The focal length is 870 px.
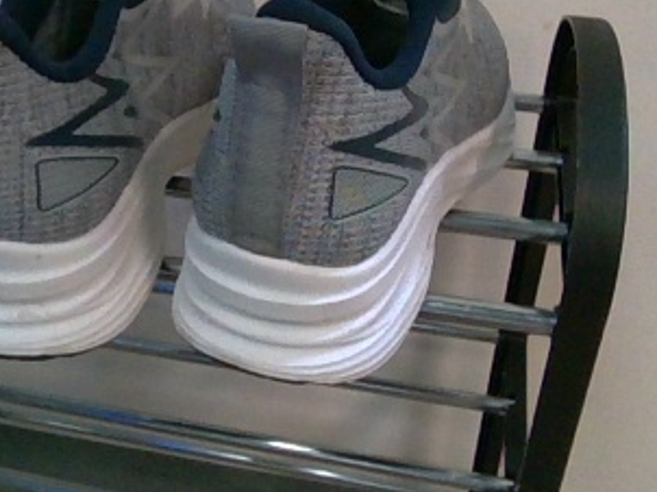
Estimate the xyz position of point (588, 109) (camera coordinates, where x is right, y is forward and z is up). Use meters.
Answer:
(0.091, 0.312, 0.048)

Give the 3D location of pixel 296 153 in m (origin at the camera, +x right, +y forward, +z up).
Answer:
(-0.010, 0.264, 0.028)

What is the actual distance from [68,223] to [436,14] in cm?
14.0

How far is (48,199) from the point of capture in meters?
0.28

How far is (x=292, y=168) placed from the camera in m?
0.27

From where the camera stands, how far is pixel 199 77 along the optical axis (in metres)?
0.33

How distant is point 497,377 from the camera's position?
587mm

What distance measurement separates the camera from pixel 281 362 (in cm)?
28.9

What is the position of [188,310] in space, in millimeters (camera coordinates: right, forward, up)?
(-50, 303, -22)

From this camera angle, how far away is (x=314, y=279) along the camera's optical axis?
10.92 inches

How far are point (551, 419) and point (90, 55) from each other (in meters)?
0.20

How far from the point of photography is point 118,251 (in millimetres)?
306

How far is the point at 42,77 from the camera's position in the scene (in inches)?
10.40

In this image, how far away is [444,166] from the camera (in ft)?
0.96
